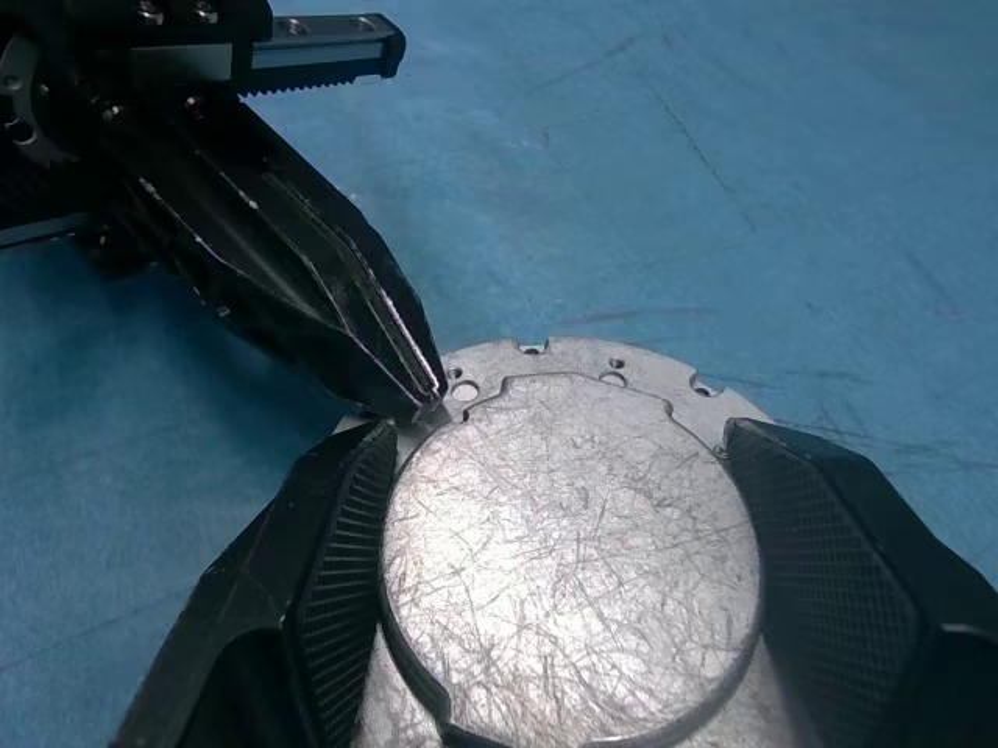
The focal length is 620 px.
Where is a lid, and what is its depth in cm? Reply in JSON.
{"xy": [569, 552], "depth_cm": 8.6}
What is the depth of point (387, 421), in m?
0.10
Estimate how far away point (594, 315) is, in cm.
16.0
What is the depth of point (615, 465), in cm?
9.6
